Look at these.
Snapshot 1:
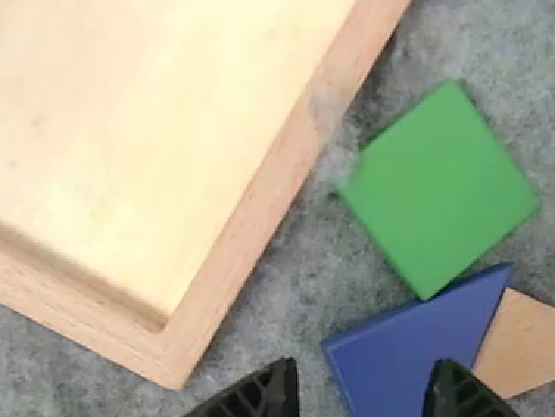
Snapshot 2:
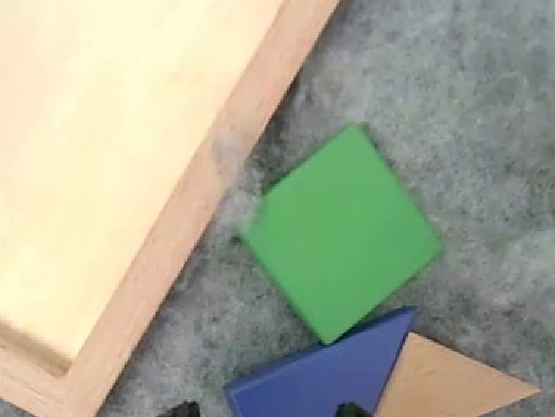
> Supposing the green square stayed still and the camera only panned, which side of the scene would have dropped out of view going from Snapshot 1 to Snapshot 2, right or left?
left
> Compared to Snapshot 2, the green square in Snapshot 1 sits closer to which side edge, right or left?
right
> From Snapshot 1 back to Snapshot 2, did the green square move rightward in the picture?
no
